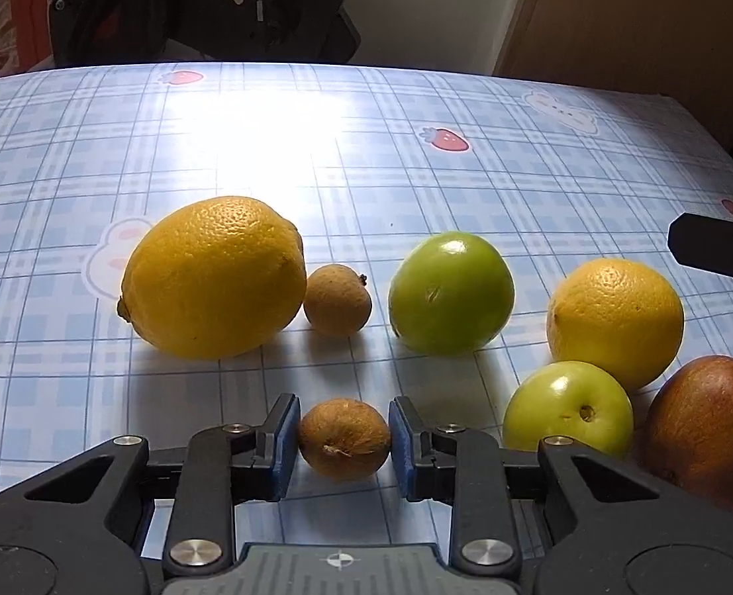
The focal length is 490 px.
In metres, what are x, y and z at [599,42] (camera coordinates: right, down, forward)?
(0.226, -0.241, 0.387)

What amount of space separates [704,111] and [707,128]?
20mm

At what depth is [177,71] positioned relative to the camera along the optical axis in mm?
266

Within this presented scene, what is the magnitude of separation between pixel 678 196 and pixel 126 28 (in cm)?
88.2

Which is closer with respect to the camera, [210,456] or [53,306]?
[210,456]

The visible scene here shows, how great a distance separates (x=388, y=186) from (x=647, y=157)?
0.214 metres

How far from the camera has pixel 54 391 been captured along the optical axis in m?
0.137

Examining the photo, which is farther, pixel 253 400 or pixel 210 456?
pixel 253 400

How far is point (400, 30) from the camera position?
0.869 m

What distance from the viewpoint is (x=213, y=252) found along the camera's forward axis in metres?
0.128

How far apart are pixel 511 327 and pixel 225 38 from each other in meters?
0.795

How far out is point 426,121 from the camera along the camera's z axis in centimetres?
26.5

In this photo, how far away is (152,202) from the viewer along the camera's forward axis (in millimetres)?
195

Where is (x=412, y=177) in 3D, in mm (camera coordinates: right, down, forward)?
(22, -58, 231)

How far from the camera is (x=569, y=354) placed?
0.533 ft

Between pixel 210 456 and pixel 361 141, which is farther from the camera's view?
pixel 361 141

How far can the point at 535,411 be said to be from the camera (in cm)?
13.2
